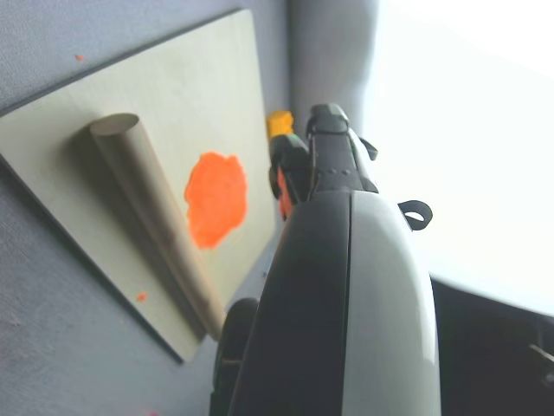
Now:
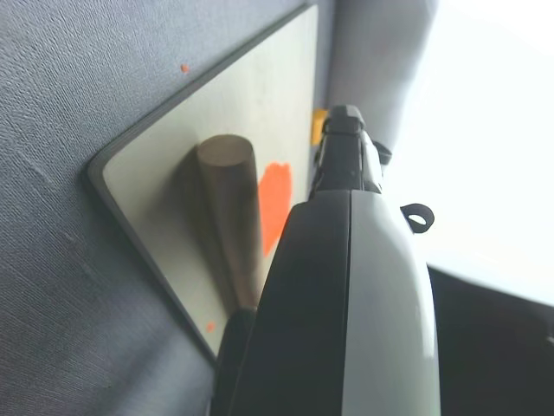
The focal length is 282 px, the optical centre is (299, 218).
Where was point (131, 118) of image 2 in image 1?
[21, 94]
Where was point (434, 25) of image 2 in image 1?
[379, 25]
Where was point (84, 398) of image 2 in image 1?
out of view
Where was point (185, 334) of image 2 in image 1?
[111, 301]
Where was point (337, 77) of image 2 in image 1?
[297, 79]
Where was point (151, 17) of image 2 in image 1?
[35, 16]
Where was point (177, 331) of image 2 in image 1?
[100, 295]
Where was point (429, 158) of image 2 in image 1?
[398, 157]
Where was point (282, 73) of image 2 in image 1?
[209, 68]
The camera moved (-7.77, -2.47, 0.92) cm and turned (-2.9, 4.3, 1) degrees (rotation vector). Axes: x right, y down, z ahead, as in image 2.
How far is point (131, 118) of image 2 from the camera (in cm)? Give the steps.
Match in image 1: (21, 94)
Lens distortion: too large to triangulate
Estimated depth ≈ 10.1 cm
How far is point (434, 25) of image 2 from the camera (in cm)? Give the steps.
Match in image 1: (379, 25)
Lens distortion: too large to triangulate
Estimated depth ≈ 27.6 cm
